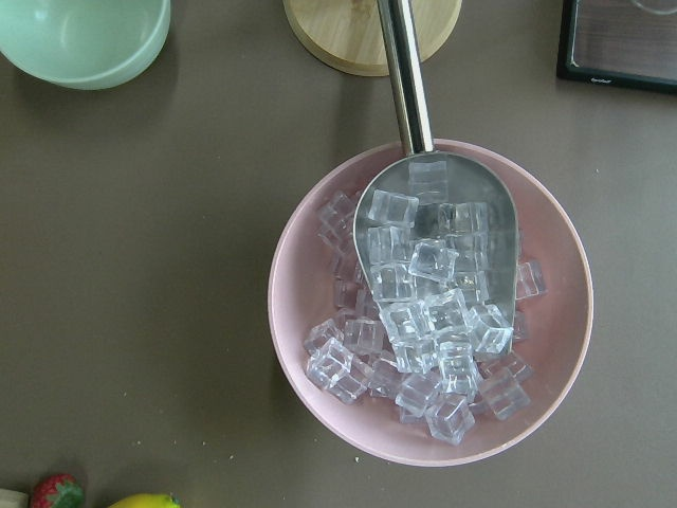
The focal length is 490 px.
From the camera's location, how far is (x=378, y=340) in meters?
0.333

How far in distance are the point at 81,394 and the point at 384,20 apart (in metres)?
0.352

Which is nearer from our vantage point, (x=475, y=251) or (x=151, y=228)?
(x=475, y=251)

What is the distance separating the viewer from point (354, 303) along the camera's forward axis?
1.192 feet

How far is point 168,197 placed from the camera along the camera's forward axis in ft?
1.313

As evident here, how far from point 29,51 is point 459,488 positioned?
0.473 m

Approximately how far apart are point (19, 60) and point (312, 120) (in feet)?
0.716

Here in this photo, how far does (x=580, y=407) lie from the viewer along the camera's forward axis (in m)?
0.389

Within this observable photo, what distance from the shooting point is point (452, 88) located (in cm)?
41.0

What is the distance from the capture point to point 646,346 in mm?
394

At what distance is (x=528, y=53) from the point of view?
413mm

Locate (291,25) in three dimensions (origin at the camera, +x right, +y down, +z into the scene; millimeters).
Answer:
(-41, -190, 411)

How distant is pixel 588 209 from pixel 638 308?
3.53 inches

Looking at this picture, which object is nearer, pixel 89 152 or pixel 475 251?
pixel 475 251

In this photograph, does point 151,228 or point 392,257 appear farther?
point 151,228

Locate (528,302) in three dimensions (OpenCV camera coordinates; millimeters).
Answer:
(135, 36, 351)

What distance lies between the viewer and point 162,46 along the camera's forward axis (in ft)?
1.246

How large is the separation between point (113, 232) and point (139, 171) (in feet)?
0.175

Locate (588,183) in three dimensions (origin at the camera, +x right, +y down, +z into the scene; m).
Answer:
(0.206, -0.057, 0.404)

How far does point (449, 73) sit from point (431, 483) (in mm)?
333

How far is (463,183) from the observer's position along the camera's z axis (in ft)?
0.993

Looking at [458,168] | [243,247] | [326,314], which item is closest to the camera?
[458,168]

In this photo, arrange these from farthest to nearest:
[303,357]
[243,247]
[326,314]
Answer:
1. [243,247]
2. [326,314]
3. [303,357]
